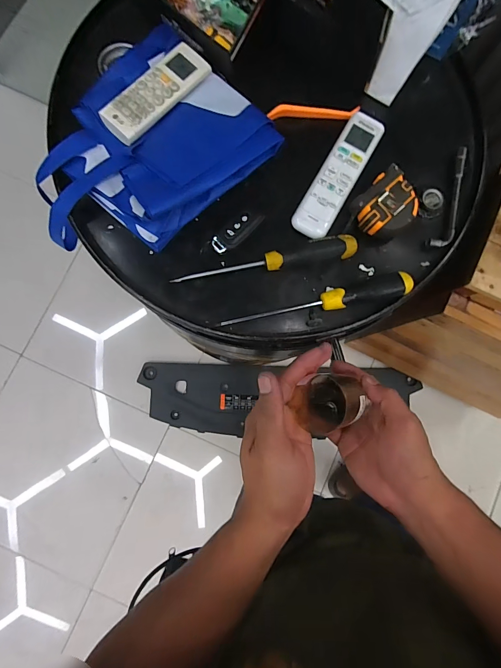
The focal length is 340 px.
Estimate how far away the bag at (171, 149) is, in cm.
42.9
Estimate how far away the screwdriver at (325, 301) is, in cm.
43.5
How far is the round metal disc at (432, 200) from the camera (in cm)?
46.4
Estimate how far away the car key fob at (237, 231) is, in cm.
43.5
